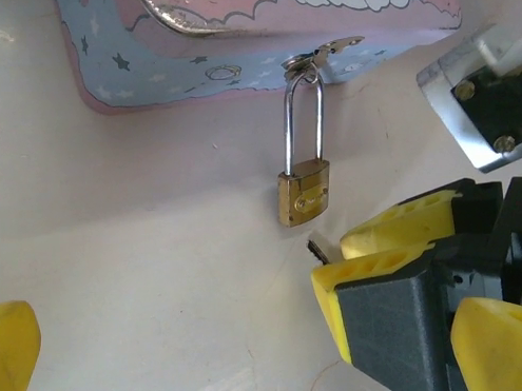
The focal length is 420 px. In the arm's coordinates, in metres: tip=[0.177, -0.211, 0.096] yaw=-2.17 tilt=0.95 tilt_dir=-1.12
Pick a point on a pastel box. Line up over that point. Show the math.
Pastel box: at (248, 10)
Spot straight below the gripper: (126, 311)
Error right in the picture ≈ 0.003 m
Error up in the picture ≈ 0.087 m
Picture right, in the arm's axes = (cos(yaw), sin(yaw)) = (cos(-2.17), sin(-2.17)) = (-0.564, -0.826)
Picture up, in the arm's axes = (-sin(yaw), cos(yaw)) = (0.826, -0.564)
Move = error right * picture right + error up * picture up = 0.003 * (-0.564, -0.826) + 0.087 * (0.826, -0.564) = (0.070, -0.052) m
Goal = tip + move = (0.177, -0.211) + (0.070, -0.052) = (0.247, -0.263) m
Distance to move = sqrt(0.070^2 + (-0.052)^2) = 0.087 m
Lined up to begin with (within 0.02 m)? 0.087 >= 0.02, so no
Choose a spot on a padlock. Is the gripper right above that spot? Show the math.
Padlock: at (304, 193)
Spot straight below the gripper: (126, 311)
Error right in the picture ≈ 0.074 m
Error up in the picture ≈ 0.052 m
Picture right, in the arm's axes = (cos(yaw), sin(yaw)) = (cos(-2.17), sin(-2.17)) = (-0.564, -0.826)
Picture up, in the arm's axes = (-sin(yaw), cos(yaw)) = (0.826, -0.564)
Move = error right * picture right + error up * picture up = 0.074 * (-0.564, -0.826) + 0.052 * (0.826, -0.564) = (0.001, -0.090) m
Goal = tip + move = (0.177, -0.211) + (0.001, -0.090) = (0.178, -0.301) m
Distance to move = sqrt(0.001^2 + (-0.090)^2) = 0.090 m
Lined up (within 0.02 m)? 0.090 >= 0.02, so no
